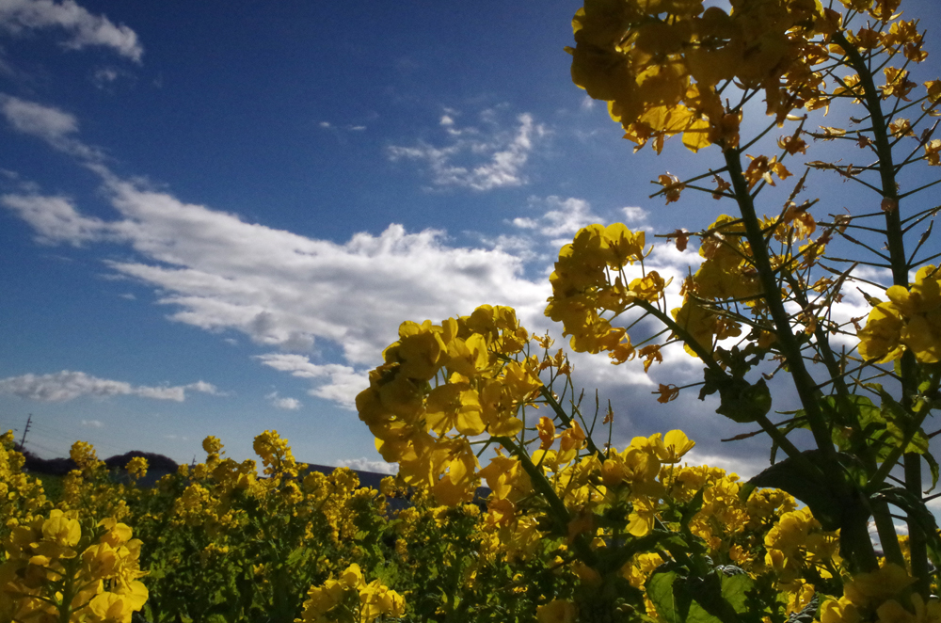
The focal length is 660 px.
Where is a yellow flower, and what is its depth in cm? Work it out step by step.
Pixel: (882, 334)
Endpoints: (876, 361), (889, 303)
Apparent size = sqrt((889 - 876)^2 + (361 - 303)^2) = 59 px
True size ≈ 3.0 cm
Distance from the camera = focal length * true size / apparent size = 660 * 3.0 / 59 = 33.6 cm
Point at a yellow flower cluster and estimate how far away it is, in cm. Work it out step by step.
Pixel: (448, 397)
Endpoints: (399, 472), (508, 309)
Apparent size = sqrt((508 - 399)^2 + (472 - 309)^2) = 196 px
True size ≈ 9.2 cm
Distance from the camera = focal length * true size / apparent size = 660 * 9.2 / 196 = 31.0 cm
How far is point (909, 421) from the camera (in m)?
0.298
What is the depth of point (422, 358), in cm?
31.0
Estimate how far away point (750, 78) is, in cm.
27.4
